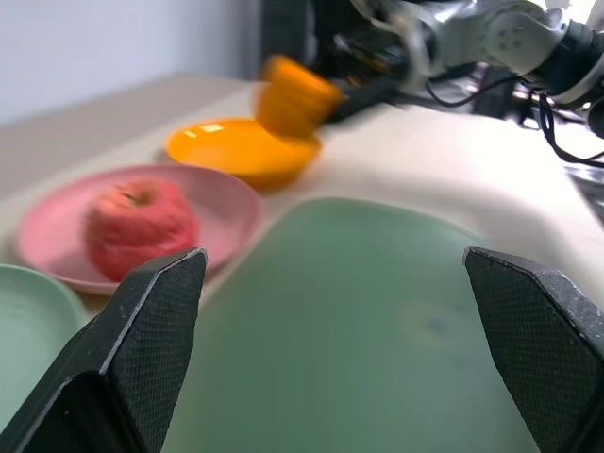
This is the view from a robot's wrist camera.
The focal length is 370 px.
Operator: How far does point (130, 252) lie from the point of view of this shot, in centimeters? A rough figure will do.
Robot: 25 cm.
Operator: Would you say point (147, 369) is behind point (11, 331), depth-wise, from the camera's view? Answer yes or no.
Robot: No.
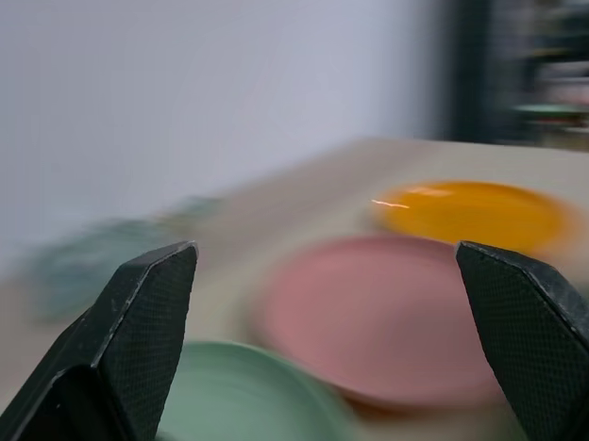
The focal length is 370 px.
Operator: How far does point (175, 321) lie from the point of view of this shot, in centimeters? A rough figure will do.
Robot: 8 cm.
Operator: Would you say point (519, 301) is behind point (130, 230), depth-wise, from the camera's view? Answer yes or no.
Robot: No.
